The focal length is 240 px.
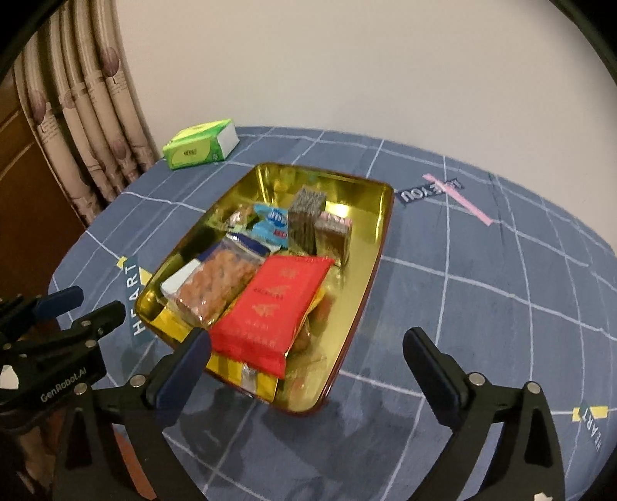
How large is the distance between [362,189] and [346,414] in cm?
22.8

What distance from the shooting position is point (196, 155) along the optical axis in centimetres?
39.2

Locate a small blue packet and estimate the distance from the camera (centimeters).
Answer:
[272, 224], 24.7 centimeters

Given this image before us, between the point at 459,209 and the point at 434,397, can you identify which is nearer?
the point at 434,397

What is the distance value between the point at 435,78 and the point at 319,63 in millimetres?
222

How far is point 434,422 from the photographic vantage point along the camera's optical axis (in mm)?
136

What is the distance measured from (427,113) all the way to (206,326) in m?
0.472

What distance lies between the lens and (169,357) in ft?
0.243

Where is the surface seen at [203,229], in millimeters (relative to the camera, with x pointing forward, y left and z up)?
(233, 109, 35)

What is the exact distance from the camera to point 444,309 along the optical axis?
0.197 metres

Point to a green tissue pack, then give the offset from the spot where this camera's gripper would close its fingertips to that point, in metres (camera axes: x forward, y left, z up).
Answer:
(200,145), offset (0.245, 0.201, 0.256)

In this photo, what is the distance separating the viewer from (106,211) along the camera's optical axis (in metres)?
0.366

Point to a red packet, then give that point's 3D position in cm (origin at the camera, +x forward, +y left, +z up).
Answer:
[277, 301], at (15.8, 2.0, -2.6)

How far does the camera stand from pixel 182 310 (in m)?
0.154

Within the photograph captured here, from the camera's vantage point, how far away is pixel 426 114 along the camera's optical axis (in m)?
0.338

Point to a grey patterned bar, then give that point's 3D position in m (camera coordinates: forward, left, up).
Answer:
(304, 220), at (0.211, 0.002, 0.037)

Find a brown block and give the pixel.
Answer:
[333,235]

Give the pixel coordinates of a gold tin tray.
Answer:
(385, 216)

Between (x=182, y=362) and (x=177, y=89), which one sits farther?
(x=177, y=89)

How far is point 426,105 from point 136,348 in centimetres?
56.4

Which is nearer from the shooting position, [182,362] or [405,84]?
[182,362]

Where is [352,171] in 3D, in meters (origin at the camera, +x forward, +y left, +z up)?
(0.344, -0.069, 0.140)

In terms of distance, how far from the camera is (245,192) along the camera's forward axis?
279 mm
